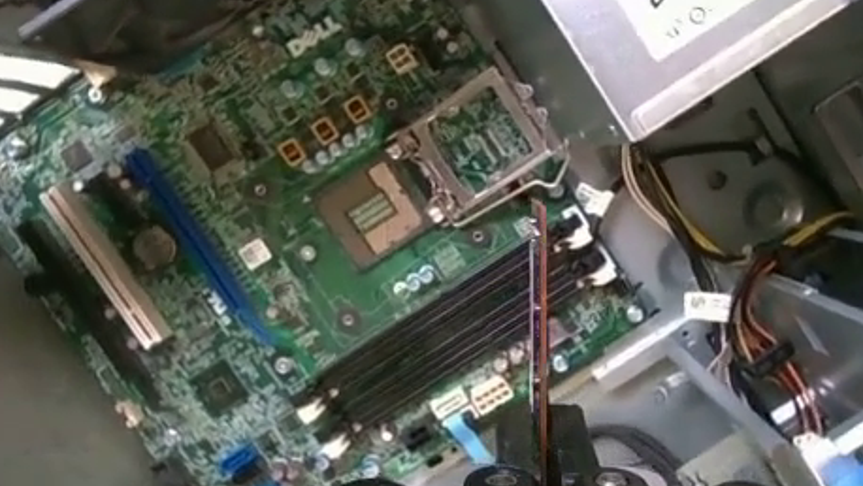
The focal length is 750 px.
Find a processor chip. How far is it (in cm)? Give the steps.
Pixel: (370, 211)
Edges: (345, 176), (399, 248)
Span in the image = √((399 - 345)² + (248 - 176)²) = 90 px
Real span ≈ 4.3 cm
Distance from the camera = focal length · real span / span in the image = 750 · 4.3 / 90 = 35.8 cm
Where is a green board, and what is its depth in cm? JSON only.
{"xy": [266, 130], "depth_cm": 35.4}
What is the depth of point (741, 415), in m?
0.26
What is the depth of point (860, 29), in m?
0.24
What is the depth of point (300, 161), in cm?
35.1
